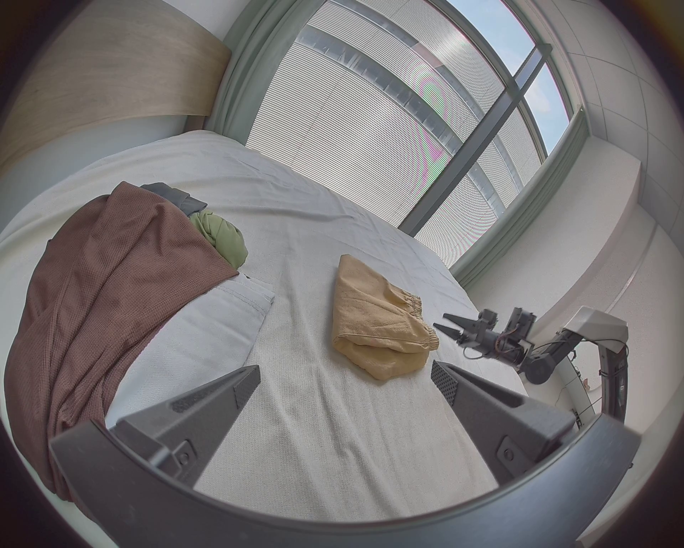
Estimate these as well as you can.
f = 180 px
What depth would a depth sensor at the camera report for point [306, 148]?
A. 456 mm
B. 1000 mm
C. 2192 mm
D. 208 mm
B
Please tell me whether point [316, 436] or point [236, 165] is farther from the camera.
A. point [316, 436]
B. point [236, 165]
B
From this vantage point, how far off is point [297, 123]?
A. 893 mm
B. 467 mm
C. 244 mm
A
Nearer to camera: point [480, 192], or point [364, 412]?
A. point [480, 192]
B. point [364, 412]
B
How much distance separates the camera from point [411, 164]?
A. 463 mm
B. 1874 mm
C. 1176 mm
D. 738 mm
C
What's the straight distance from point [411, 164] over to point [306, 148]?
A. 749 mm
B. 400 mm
A
